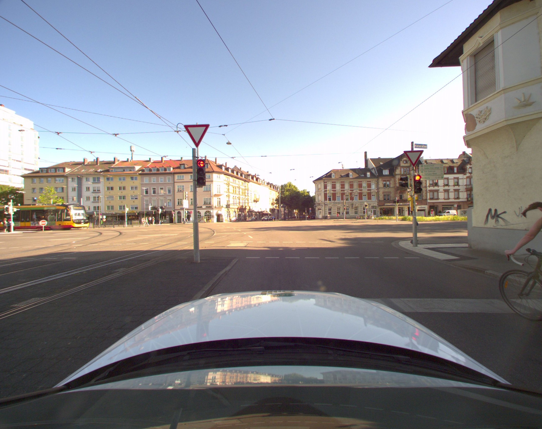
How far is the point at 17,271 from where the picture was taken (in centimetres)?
564

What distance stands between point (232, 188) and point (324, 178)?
28.7 m

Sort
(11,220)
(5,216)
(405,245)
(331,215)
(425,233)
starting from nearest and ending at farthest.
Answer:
(405,245) → (425,233) → (11,220) → (5,216) → (331,215)

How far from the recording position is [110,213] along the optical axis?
5846cm

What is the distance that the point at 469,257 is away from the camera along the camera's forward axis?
254 inches

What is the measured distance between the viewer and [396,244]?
984cm

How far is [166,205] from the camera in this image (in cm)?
5830

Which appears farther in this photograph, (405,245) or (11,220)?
(11,220)

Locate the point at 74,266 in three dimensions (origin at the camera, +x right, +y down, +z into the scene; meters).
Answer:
(-5.82, 1.54, 5.91)

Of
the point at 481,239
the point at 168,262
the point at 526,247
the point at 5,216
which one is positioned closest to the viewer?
the point at 526,247

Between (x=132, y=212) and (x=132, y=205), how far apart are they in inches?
113

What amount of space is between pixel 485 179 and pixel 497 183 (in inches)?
17.0

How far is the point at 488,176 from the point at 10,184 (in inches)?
4916

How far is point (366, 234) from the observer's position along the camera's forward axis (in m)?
13.8

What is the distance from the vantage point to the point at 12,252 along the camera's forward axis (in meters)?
9.04

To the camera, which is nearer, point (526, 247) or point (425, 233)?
point (526, 247)

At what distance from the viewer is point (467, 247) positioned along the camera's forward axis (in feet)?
25.4

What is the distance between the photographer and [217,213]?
59.0 metres

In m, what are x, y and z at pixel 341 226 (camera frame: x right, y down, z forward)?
(6.97, 1.40, 21.18)

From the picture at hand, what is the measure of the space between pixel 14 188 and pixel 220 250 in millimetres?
105014

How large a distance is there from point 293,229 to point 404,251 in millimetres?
10972

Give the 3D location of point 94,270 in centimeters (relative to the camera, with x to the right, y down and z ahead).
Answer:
(-485, 152, 547)

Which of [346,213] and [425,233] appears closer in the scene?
[425,233]
